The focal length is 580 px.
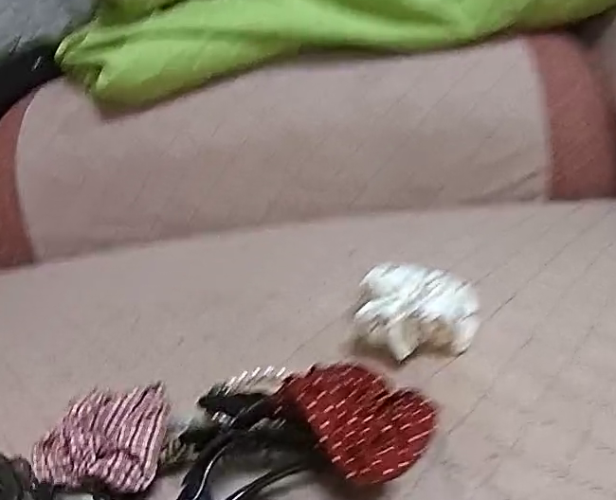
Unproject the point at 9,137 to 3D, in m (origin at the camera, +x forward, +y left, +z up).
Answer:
(0.689, 0.383, 0.171)

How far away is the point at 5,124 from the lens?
704 millimetres

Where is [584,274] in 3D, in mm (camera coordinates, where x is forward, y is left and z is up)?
(468, -237, -10)

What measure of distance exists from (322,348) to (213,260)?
200 millimetres

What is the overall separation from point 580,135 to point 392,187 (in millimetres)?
236

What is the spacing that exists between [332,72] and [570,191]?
30.6 cm

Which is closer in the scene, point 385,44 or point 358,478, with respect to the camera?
point 358,478

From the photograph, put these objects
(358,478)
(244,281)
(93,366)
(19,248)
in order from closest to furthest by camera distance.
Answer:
(358,478) < (93,366) < (244,281) < (19,248)

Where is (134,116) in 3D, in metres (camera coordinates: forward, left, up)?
(0.660, 0.200, 0.166)

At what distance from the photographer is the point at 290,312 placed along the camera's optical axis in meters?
0.457

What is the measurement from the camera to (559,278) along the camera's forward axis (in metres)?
0.463

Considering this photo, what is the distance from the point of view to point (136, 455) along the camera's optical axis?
0.290 m

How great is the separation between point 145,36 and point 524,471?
59.4 centimetres

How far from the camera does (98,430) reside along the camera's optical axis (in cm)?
30.6

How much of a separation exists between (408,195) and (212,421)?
41.0 centimetres

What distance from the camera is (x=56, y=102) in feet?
2.280

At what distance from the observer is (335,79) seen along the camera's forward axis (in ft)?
2.127

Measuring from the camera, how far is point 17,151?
2.225 ft

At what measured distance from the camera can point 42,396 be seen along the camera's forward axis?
1.310 ft

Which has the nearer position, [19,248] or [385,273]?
[385,273]

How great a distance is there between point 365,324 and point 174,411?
0.445 ft

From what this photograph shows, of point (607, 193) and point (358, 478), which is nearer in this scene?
point (358, 478)

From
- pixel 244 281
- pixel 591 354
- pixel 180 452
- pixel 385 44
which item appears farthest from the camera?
pixel 385 44
